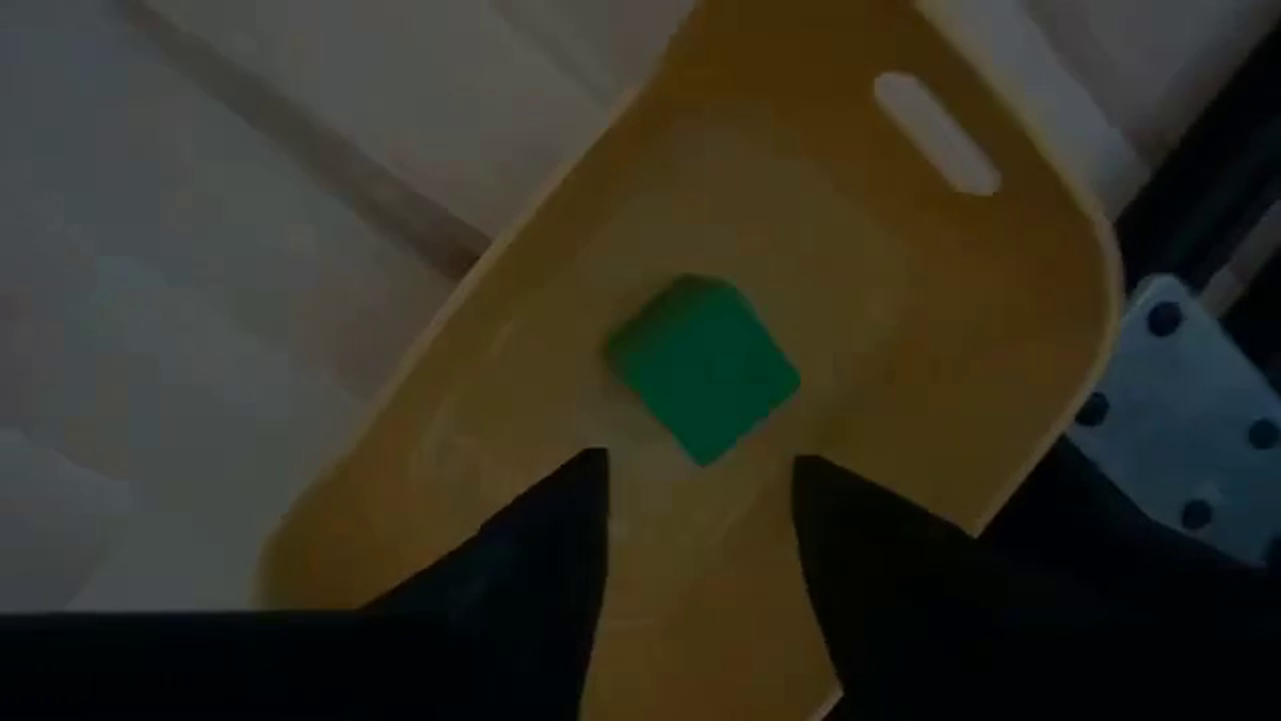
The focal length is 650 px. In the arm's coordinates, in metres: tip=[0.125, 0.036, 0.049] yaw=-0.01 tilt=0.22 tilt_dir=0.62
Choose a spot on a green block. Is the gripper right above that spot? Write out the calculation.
Green block: pixel (701, 365)
Spot straight below the gripper: (667, 415)
Error right in the image ≈ 0.007 m
Error up in the image ≈ 0.011 m
Image right, in the arm's axes = (cos(yaw), sin(yaw)) = (cos(-0.01), sin(-0.01)) = (1.000, -0.010)
Image up, in the arm's axes = (-sin(yaw), cos(yaw)) = (0.010, 1.000)
Move = error right × image right + error up × image up = 0.007 × (1.000, -0.010) + 0.011 × (0.010, 1.000) = (0.007, 0.011) m
New position = tip + move = (0.125, 0.036) + (0.007, 0.011) = (0.132, 0.047) m
Distance to move = √(0.007² + 0.011²) = 0.013 m
Lined up (within 0.02 m)? 0.013 < 0.02, so yes
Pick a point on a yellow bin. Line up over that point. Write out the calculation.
Yellow bin: pixel (1001, 263)
Spot straight below the gripper: (667, 415)
Error right in the image ≈ 0.076 m
Error up in the image ≈ 0.033 m
Image right, in the arm's axes = (cos(yaw), sin(yaw)) = (cos(-0.01), sin(-0.01)) = (1.000, -0.010)
Image up, in the arm's axes = (-sin(yaw), cos(yaw)) = (0.010, 1.000)
Move = error right × image right + error up × image up = 0.076 × (1.000, -0.010) + 0.033 × (0.010, 1.000) = (0.076, 0.032) m
New position = tip + move = (0.125, 0.036) + (0.076, 0.032) = (0.201, 0.068) m
Distance to move = √(0.076² + 0.032²) = 0.082 m
Lined up to begin with (within 0.02 m)? 0.082 ≥ 0.02, so no
